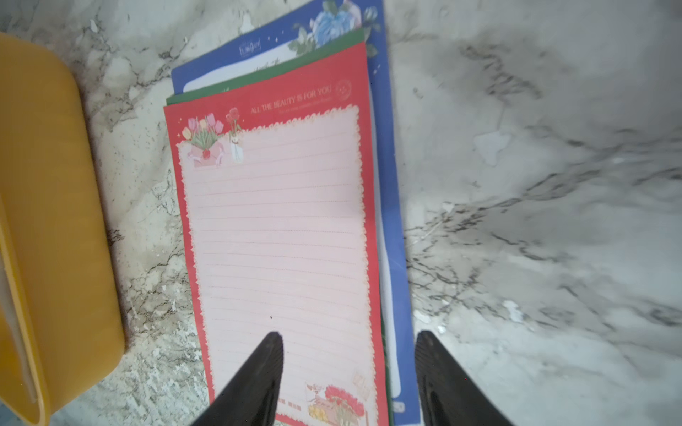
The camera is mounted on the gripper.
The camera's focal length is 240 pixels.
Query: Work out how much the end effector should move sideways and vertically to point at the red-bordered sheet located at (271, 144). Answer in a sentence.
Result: Translate 2 inches left and 2 inches up.
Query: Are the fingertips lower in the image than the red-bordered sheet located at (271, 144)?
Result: Yes.
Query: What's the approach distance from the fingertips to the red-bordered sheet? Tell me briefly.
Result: 4 inches in the pointing direction.
